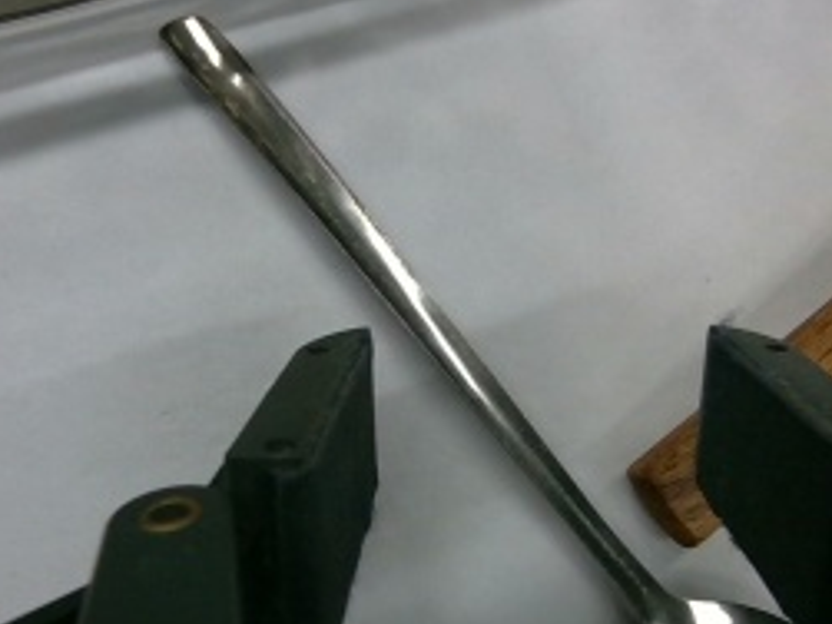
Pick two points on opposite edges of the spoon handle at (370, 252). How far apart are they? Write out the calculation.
True size ~ 13.2 cm
Edge pixels: (181, 22), (655, 598)
Size in pixels = sqrt((655 - 181)**2 + (598 - 22)**2) = 746 px
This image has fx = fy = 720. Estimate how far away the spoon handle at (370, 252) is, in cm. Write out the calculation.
Distance from the camera = focal length * true size / size in pixels = 720 * 13.2 / 746 = 12.7 cm
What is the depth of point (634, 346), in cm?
13.1
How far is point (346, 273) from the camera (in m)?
0.126
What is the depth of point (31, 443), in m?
0.110
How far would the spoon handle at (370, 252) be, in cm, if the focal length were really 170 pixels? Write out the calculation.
Distance from the camera = focal length * true size / size in pixels = 170 * 13.2 / 746 = 3.0 cm
